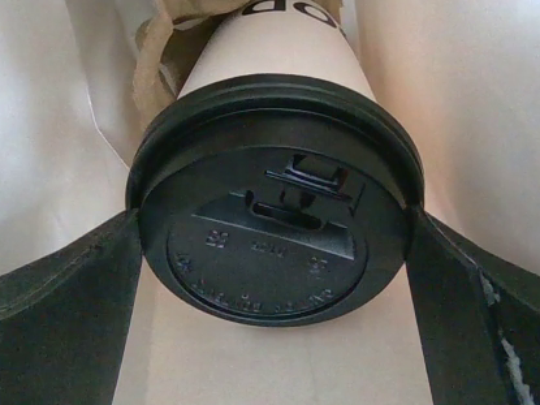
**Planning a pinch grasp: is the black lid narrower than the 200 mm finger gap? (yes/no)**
yes

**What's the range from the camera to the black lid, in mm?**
128 mm

